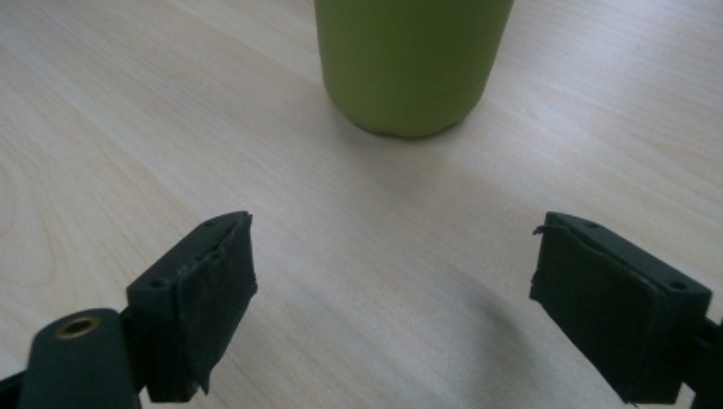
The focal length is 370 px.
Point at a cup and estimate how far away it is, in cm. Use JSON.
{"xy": [408, 50], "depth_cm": 11.8}
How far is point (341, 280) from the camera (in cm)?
12.0
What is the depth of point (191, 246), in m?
0.075
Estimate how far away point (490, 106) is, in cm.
16.5
